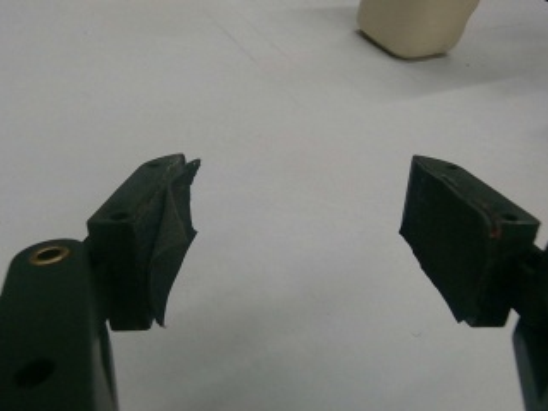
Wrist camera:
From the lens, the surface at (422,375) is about 5.4 inches away.
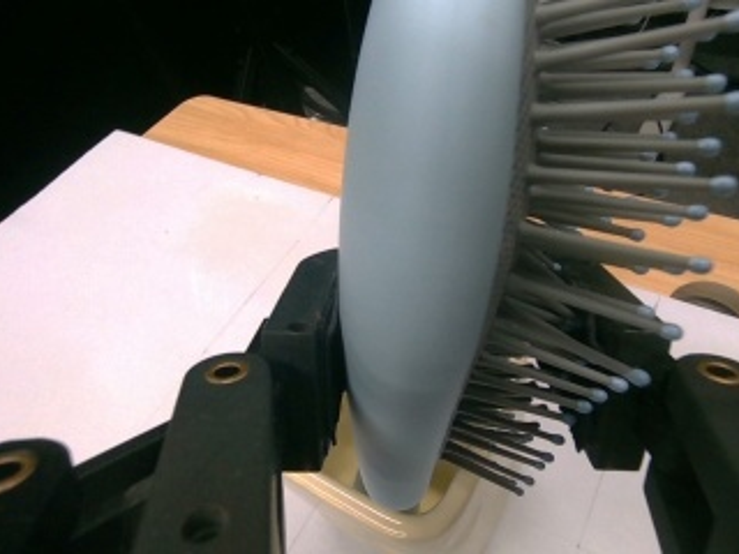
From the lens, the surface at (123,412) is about 12.3 inches away.
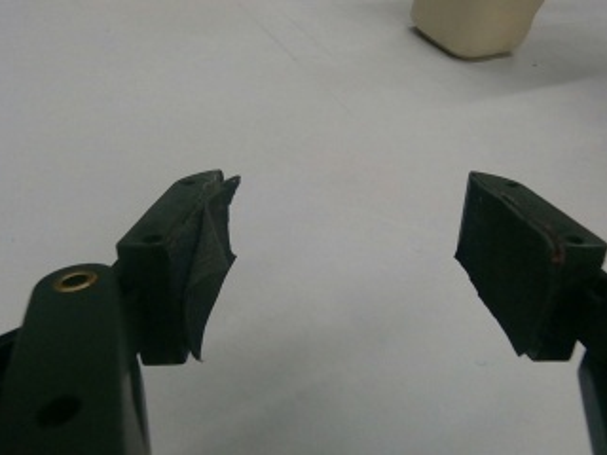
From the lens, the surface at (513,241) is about 3.4 inches away.
